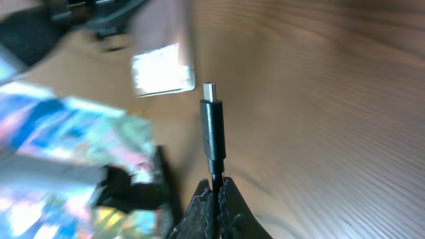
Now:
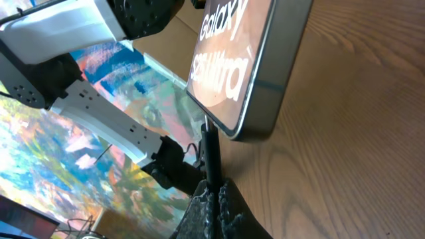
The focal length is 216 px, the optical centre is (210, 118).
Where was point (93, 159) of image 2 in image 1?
[54, 228]
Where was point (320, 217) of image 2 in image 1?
[248, 172]
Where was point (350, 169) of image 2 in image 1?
[257, 124]
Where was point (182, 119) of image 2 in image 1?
[131, 146]
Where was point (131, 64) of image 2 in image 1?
[56, 113]
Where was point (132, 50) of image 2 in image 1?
[54, 97]
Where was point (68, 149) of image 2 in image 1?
[18, 231]
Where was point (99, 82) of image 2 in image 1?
[29, 143]
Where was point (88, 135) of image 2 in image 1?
[37, 203]
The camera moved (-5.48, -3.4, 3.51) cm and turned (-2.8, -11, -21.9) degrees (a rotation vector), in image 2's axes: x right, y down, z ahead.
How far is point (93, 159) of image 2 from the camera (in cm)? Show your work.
Same point in image 1: (54, 228)
Lens distortion: small
Without the rotation = (54, 228) rotated by (2.8, 11, 21.9) degrees = (88, 154)
Parallax in x = 88 - 93 = -5 px, too small to triangulate
Depth ~ 128.5 cm
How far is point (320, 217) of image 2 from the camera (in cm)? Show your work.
Same point in image 1: (248, 172)
Lens distortion: small
Without the rotation = (248, 172) rotated by (2.8, 11, 21.9) degrees = (269, 182)
Parallax in x = 269 - 320 = -51 px
Pixels from centre = 269 - 210 = 59 px
Depth = (focal length * move right - pixels from centre * move ahead) / parallax = (216 * (-5.48) - 59 * 3.51) / (-51) = (-1183.68 - 207.09) / (-51) = -1390.77 / (-51) = 27.3 cm
